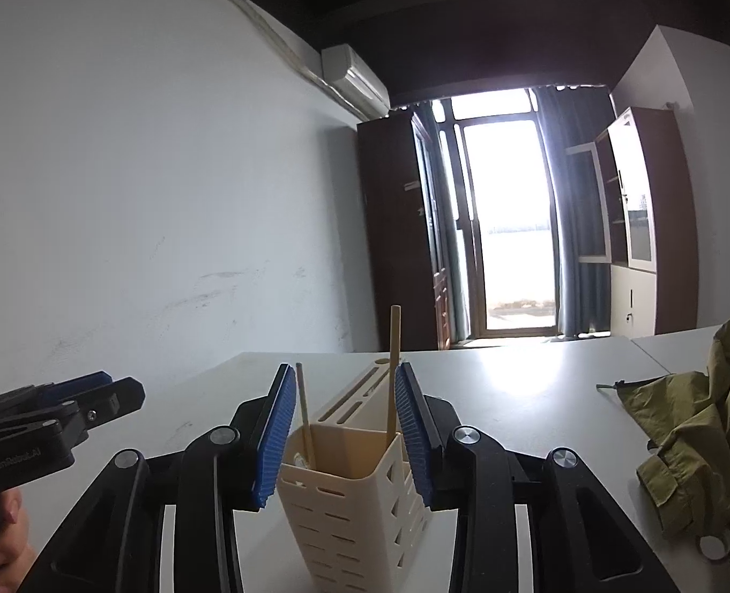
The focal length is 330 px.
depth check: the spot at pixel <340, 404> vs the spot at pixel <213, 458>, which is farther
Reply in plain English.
Of the spot at pixel <340, 404> and the spot at pixel <213, 458>, the camera is farther from the spot at pixel <340, 404>.
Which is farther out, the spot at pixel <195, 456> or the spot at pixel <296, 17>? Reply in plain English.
Of the two, the spot at pixel <195, 456> and the spot at pixel <296, 17>, the farther is the spot at pixel <296, 17>.
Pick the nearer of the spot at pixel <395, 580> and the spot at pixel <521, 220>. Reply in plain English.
Out of the spot at pixel <395, 580> and the spot at pixel <521, 220>, closest to the camera is the spot at pixel <395, 580>.
